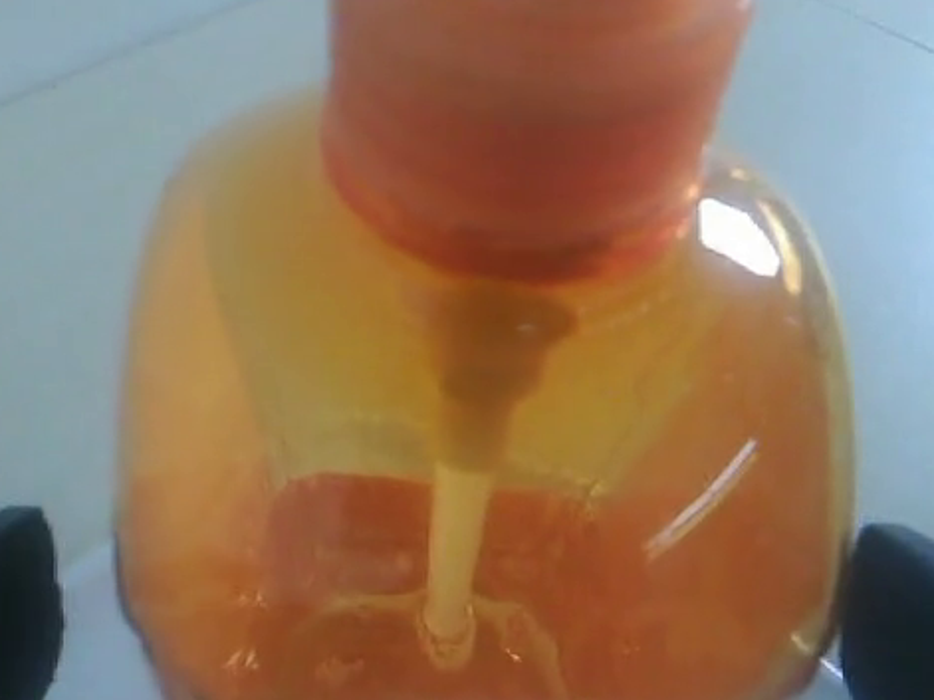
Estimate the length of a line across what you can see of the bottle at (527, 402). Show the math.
Actual span ≈ 25.9 cm
Edge pixels: (123, 402), (847, 402)
Span in pixels = 847 − 123 = 724 px
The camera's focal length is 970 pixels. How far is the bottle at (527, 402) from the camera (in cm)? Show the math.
Depth = focal length × actual span ÷ span in pixels = 970 × 25.9 ÷ 724 = 34.7 cm
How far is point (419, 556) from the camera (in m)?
0.306
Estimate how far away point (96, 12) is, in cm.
45.6
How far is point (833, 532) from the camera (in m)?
0.324
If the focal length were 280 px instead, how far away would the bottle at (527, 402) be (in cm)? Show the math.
Depth = focal length × actual span ÷ span in pixels = 280 × 25.9 ÷ 724 = 10.0 cm
